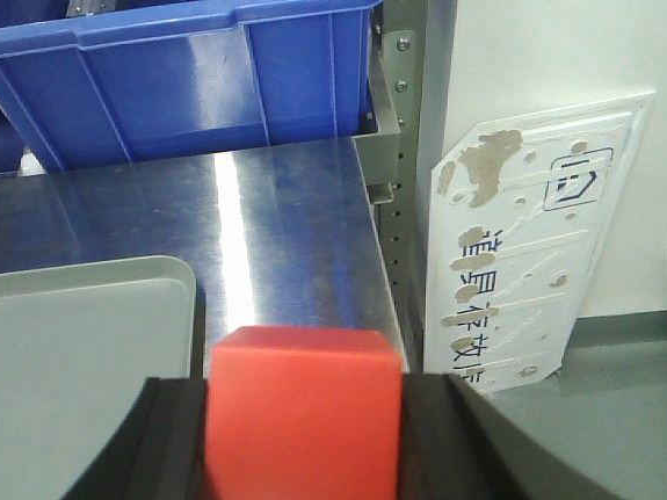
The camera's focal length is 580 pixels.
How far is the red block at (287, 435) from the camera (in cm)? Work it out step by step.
Actual span ≈ 3.2 cm
Edge pixels: (205, 431), (398, 441)
Span in pixels = √((398 − 205)² + (441 − 431)²) = 193 px
Distance = focal length × actual span ÷ span in pixels = 580 × 3.2 ÷ 193 = 9.6 cm
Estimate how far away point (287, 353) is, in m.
0.096
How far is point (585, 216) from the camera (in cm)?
90.0
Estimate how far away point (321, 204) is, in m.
0.473
